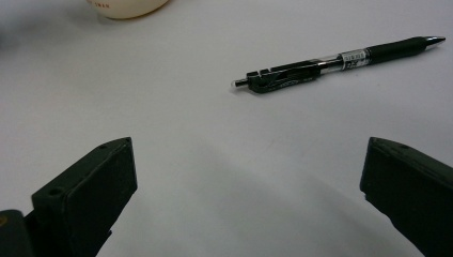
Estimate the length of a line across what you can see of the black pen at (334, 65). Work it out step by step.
Real span ≈ 14.2 cm
Edges: (236, 87), (438, 43)
Apparent span = √((438 − 236)² + (87 − 43)²) = 207 px
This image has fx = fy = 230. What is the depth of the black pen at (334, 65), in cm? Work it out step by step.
Distance = focal length × real span / apparent span = 230 × 14.2 / 207 = 15.8 cm
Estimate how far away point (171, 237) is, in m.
0.116
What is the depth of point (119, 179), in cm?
7.6
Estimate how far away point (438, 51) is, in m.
0.162
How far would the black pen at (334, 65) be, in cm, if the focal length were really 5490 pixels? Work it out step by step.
Distance = focal length × real span / apparent span = 5490 × 14.2 / 207 = 376.6 cm
